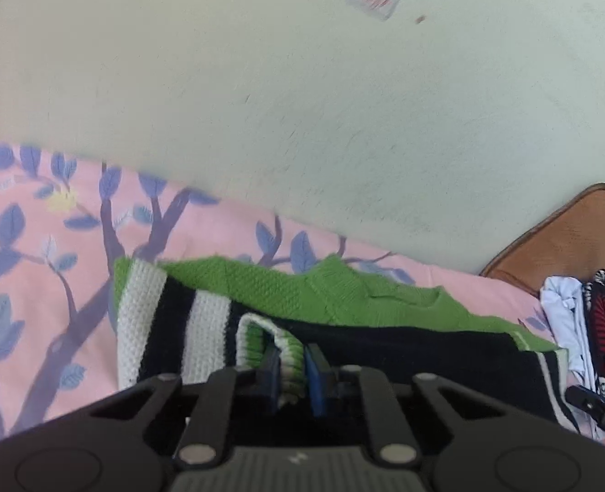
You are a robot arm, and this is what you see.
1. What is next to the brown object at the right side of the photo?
Some folded fabric items, including pale and dark patterned ones, are next to the brown object.
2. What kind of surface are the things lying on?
They are lying on a pink sheet printed with purplish-blue branches and leaves.
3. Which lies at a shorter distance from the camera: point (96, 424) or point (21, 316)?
Point (96, 424).
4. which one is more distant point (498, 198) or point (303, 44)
Point (498, 198).
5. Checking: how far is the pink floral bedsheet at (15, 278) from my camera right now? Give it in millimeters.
154 mm.
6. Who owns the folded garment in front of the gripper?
I can't tell from the photo who owns the garment.
